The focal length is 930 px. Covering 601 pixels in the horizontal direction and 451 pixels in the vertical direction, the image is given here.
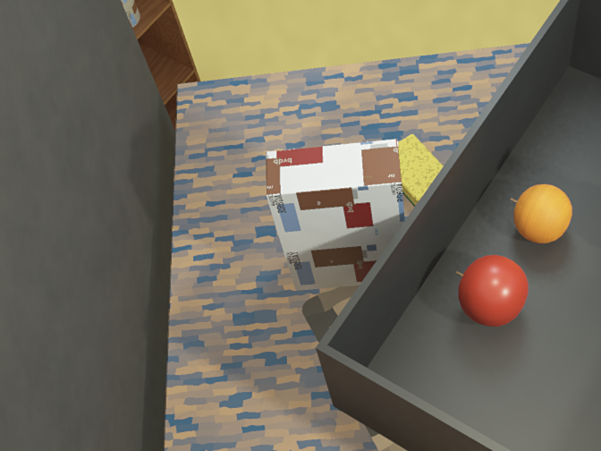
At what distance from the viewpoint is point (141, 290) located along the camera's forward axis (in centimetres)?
120.3

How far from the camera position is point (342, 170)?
0.992 metres

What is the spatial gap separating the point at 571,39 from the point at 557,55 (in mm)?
42

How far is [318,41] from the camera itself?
251.8cm

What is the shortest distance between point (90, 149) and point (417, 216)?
14.72 inches

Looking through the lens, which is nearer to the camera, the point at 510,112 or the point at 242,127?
the point at 510,112

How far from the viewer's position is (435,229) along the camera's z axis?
1095 millimetres

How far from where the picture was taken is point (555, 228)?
111.0 centimetres

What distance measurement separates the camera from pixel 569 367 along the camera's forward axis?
1071 mm

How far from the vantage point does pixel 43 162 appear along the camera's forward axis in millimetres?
906

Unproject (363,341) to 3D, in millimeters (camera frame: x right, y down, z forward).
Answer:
(71, 131, 1047)

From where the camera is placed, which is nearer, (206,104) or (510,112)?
(510,112)

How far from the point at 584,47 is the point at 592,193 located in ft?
0.693

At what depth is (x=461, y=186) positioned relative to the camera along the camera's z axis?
3.624 feet

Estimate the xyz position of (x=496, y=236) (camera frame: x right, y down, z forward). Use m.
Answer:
(0.250, 0.014, 1.174)

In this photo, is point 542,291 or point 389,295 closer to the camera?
point 389,295

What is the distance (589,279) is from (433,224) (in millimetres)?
216

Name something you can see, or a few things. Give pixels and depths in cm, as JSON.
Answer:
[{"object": "box", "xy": [334, 209], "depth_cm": 101.5}]
